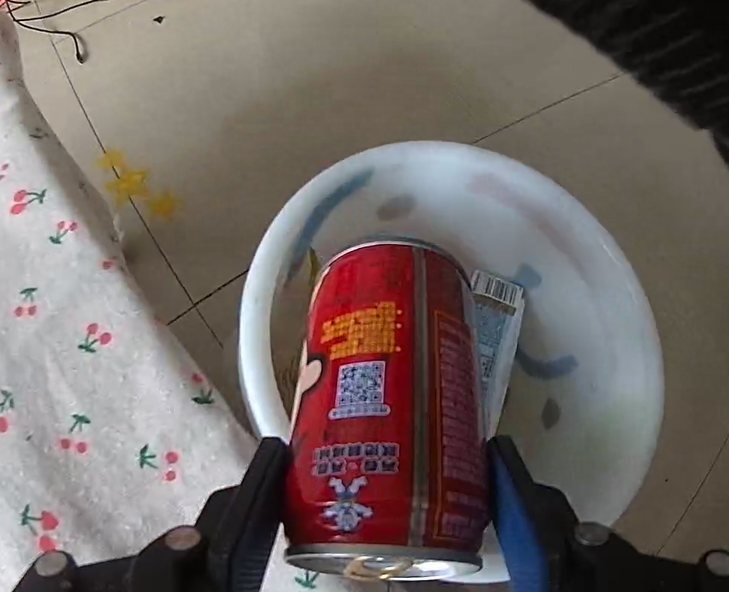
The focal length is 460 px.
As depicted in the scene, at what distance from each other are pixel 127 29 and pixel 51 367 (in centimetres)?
70.9

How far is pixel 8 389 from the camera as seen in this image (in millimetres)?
118

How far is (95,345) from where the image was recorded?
13.2 cm

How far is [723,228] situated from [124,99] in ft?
3.31

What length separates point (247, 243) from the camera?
0.49 m

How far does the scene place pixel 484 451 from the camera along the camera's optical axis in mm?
102

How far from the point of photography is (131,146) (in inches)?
19.94

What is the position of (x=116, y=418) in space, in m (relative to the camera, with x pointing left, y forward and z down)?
(0.077, 0.125, 0.036)

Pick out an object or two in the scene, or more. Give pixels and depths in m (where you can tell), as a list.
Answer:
- blue-and-white carton [498,326]: 0.233 m
- red drink can [389,409]: 0.094 m
- white round basin [622,326]: 0.198 m
- black basket [690,10]

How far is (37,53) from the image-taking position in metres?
0.55

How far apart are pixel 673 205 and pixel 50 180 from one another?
82.5 cm

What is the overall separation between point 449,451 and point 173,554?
5.9cm

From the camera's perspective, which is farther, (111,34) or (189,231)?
(111,34)

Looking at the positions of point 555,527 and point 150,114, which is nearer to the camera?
point 555,527

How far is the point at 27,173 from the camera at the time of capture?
150 millimetres

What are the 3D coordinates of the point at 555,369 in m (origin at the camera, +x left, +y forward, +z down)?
(-0.110, 0.248, 0.041)

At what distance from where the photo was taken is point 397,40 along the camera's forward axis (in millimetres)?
656

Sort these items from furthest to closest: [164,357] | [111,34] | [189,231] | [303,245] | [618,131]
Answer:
[618,131] → [111,34] → [189,231] → [303,245] → [164,357]
